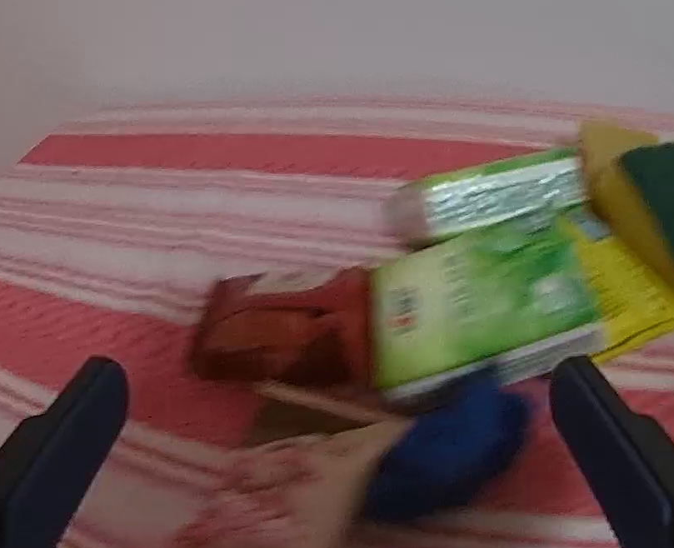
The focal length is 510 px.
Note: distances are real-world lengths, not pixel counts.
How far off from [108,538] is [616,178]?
0.814 feet

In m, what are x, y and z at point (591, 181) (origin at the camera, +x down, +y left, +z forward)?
(-0.041, -0.117, 0.211)

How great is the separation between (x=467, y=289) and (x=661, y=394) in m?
0.089

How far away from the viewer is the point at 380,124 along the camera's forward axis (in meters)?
0.346

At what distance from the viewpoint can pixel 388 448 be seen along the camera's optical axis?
15.2 cm

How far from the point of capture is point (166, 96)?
1.344 ft

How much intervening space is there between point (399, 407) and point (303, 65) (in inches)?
11.08

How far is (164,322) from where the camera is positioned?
0.232m

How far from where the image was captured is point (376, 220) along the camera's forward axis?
27.3 cm

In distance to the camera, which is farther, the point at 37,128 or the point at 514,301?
the point at 37,128

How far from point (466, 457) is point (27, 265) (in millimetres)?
275

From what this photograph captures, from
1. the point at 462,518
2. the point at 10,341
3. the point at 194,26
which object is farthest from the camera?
the point at 194,26

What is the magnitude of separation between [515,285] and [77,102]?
1.446ft

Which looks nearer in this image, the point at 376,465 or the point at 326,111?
the point at 376,465

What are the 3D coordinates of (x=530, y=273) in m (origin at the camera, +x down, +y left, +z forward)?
(0.001, -0.067, 0.168)

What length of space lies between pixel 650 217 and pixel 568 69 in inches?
6.80

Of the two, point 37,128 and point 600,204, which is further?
point 37,128

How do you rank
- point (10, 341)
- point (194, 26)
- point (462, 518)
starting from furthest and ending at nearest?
point (194, 26), point (10, 341), point (462, 518)

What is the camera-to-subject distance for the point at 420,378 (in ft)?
0.534

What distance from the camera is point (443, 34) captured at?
31.6 cm

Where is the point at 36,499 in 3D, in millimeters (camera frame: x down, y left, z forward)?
(39, 50, 68)

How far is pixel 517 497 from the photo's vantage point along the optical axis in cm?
15.0

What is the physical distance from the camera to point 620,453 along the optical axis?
0.079 meters
